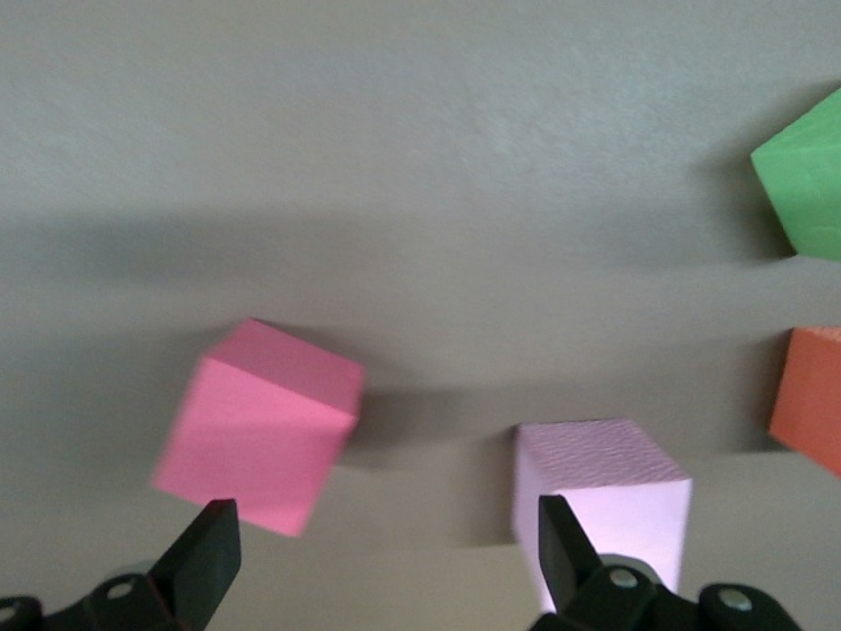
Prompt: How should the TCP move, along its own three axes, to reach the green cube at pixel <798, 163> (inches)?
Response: right 6.7 inches, then up 4.7 inches, then forward 2.5 inches

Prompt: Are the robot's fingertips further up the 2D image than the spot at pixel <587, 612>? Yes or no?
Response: yes

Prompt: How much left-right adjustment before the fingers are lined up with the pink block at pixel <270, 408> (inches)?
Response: left 1.8 inches

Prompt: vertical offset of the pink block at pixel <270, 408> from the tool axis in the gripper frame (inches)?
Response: up 0.9 inches

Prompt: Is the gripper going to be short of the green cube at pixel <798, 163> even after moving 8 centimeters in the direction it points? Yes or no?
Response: no

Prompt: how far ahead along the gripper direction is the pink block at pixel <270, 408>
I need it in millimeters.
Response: about 30 millimeters

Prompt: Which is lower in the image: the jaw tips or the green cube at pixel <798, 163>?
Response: the jaw tips

